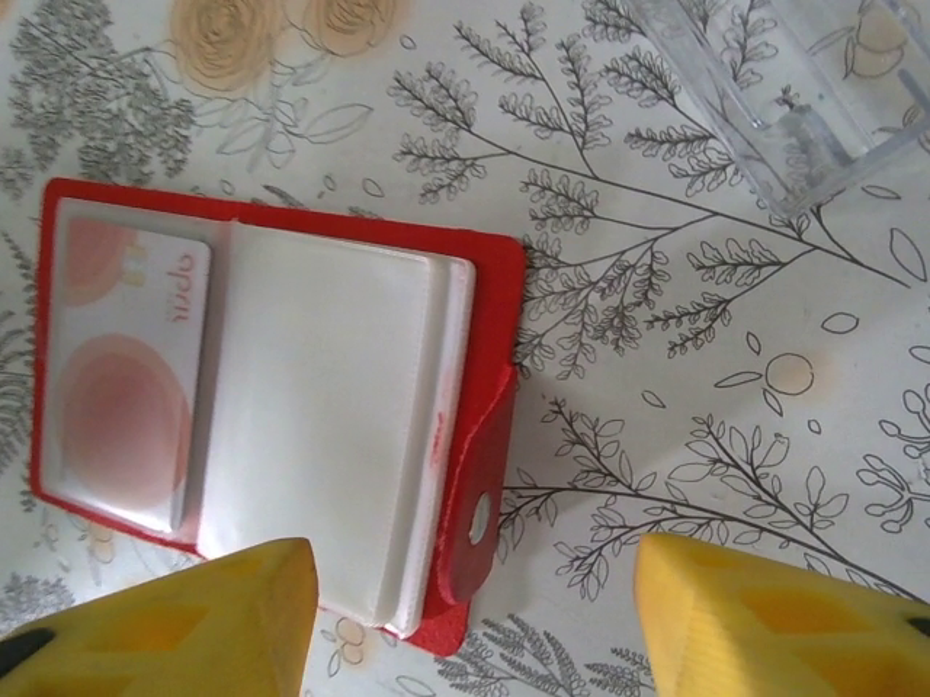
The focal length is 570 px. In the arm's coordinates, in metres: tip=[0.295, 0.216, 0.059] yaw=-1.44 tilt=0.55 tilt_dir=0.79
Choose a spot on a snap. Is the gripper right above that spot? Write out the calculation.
Snap: at (477, 511)
Going straight down, the gripper lands at: (541, 492)
Error right in the image ≈ -0.012 m
Error up in the image ≈ -0.001 m
Image right, in the arm's axes = (cos(yaw), sin(yaw)) = (cos(-1.44), sin(-1.44)) = (0.130, -0.991)
Image up, in the arm's axes = (-sin(yaw), cos(yaw)) = (0.991, 0.130)
Move = error right × image right + error up × image up = -0.012 × (0.130, -0.991) + (-0.001) × (0.991, 0.130) = (-0.003, 0.012) m
New position = tip + move = (0.295, 0.216) + (-0.003, 0.012) = (0.292, 0.228) m
Length of the move = √((-0.003)² + 0.012²) = 0.012 m
Lined up (within 0.02 m)? 0.012 < 0.02, so yes
